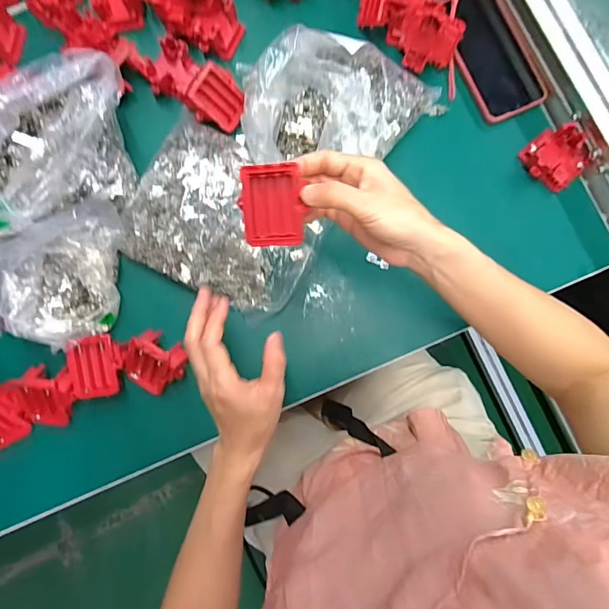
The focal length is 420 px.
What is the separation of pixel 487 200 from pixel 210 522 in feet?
1.59

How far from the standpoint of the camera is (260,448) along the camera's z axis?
1.283ft

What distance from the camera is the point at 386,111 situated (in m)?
0.47

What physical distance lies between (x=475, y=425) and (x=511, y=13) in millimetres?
517

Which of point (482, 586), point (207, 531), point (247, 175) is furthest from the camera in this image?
point (207, 531)

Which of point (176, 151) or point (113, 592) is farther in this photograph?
point (113, 592)

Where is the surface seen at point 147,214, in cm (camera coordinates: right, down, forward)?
(-17.3, -10.0, 46.7)

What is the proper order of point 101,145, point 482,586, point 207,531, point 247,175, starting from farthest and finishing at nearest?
point 101,145 > point 207,531 > point 247,175 > point 482,586

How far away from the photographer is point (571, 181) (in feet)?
1.62

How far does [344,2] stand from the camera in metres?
0.54

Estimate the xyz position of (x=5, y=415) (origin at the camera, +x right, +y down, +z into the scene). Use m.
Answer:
(-0.327, 0.122, 0.464)

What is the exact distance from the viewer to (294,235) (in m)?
0.35

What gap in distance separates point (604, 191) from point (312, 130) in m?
0.35

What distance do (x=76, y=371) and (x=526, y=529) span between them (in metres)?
0.44

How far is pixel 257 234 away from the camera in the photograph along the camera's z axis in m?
0.36

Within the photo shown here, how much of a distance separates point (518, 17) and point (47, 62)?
1.709 ft

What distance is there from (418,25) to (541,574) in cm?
52.2

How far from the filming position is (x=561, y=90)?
0.49 metres

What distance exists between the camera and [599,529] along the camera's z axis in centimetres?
23.6

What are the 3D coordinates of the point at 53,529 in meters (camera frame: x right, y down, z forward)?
(-0.683, 0.611, 1.151)

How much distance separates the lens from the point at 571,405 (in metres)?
0.38

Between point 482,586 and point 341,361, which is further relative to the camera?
point 341,361
